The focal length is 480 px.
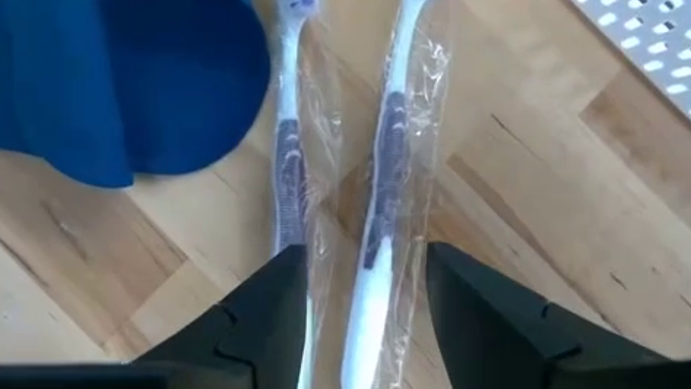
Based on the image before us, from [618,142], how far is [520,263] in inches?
2.24

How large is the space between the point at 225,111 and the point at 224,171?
2.1 cm

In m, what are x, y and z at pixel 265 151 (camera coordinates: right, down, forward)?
(-0.028, -0.015, 0.166)

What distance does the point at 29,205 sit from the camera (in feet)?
0.526

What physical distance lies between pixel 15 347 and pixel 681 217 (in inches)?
9.45

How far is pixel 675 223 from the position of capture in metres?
0.175

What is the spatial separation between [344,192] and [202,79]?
0.063 metres

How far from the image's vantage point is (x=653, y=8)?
141 millimetres

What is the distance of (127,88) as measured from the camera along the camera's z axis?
0.515 feet

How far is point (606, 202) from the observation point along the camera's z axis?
6.81 inches

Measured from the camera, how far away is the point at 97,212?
162 millimetres

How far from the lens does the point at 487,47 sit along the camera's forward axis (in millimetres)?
170

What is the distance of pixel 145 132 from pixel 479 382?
13.1 centimetres

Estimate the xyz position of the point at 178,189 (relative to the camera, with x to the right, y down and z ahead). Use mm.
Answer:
(-58, -2, 164)

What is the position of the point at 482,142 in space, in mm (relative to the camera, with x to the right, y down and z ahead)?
(49, -19, 170)

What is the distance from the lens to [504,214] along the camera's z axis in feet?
0.560

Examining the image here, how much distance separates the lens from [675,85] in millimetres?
162

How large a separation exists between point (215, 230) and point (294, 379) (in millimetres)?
87
